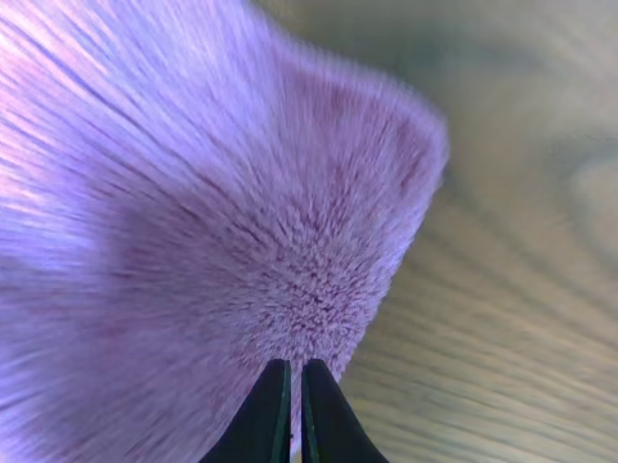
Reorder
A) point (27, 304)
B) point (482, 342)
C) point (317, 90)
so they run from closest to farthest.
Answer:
point (27, 304), point (317, 90), point (482, 342)

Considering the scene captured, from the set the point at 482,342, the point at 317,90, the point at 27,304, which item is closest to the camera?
the point at 27,304

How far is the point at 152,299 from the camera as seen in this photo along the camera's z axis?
0.410ft

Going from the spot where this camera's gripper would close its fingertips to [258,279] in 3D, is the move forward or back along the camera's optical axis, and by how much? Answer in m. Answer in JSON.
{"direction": "forward", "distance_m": 0.039}

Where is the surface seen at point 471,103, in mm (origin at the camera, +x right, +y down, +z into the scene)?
(60, -47, 157)

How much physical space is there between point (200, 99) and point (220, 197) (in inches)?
1.17

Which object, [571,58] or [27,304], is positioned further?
[571,58]

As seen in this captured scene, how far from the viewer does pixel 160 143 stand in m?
0.120

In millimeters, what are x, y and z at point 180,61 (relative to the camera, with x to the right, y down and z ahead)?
(-38, -50, 121)

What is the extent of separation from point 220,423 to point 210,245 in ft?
0.192

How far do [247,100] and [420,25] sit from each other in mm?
69

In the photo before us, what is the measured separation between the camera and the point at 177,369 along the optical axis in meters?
0.129

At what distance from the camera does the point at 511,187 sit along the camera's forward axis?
165 millimetres

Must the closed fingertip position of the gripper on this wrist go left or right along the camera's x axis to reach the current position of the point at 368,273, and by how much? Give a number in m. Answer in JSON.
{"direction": "right", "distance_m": 0.026}

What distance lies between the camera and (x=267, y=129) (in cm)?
13.1

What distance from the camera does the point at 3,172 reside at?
0.110 metres

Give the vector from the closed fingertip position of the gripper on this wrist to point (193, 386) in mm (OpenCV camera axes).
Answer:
(-32, 15, 35)

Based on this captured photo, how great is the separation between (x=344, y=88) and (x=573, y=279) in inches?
4.98

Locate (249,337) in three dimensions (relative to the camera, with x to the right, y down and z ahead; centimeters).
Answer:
(-2.0, 3.4, 13.4)

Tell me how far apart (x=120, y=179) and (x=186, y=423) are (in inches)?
3.10

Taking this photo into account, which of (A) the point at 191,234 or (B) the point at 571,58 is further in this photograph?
(B) the point at 571,58

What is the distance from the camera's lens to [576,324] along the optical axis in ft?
0.594

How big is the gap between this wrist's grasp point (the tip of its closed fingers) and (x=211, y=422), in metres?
0.054

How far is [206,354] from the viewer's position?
131 mm

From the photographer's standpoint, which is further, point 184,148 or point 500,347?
point 500,347

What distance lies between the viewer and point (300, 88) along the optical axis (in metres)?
0.134

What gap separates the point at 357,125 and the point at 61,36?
91 mm
